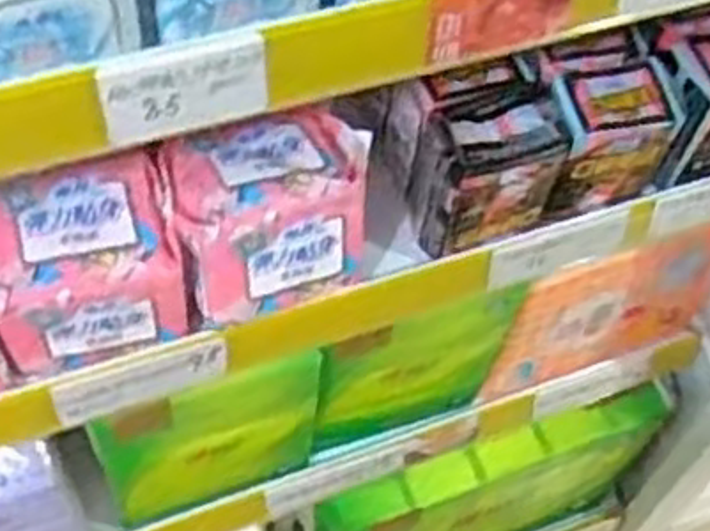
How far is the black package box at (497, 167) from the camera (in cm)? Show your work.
Edge pixels: (546, 98), (427, 253)
Physical size ≈ 12.6 cm
Size in the image = √((546 − 427)² + (253 − 98)²) = 195 px
Focal length ≈ 1140 px
Depth = focal length × physical size ÷ size in the image = 1140 × 12.6 ÷ 195 = 73.7 cm
